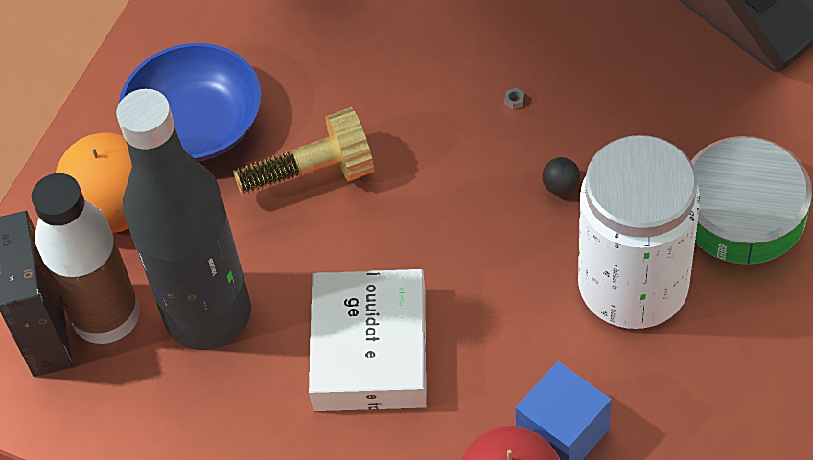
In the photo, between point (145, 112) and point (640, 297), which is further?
point (640, 297)

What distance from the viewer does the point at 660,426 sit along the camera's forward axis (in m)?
1.176

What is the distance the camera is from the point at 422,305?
1203 millimetres

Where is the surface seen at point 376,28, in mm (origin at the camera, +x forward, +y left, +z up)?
(1362, 22, 149)

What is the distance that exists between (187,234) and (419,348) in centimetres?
17.5

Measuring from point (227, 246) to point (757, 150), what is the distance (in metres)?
0.363

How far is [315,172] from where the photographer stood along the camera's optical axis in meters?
1.298

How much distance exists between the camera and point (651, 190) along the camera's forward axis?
1120 mm

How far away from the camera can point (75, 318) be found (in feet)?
3.981

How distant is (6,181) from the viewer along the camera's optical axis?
2.391 meters

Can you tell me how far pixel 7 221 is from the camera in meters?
1.177

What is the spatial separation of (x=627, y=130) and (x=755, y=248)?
0.139 meters

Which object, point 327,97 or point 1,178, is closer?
point 327,97

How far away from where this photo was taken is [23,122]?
2440mm

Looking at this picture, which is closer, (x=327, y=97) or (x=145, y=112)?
(x=145, y=112)

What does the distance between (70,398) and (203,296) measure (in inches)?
4.85

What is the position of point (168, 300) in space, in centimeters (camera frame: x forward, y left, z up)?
(117.8, 15.2, -4.5)
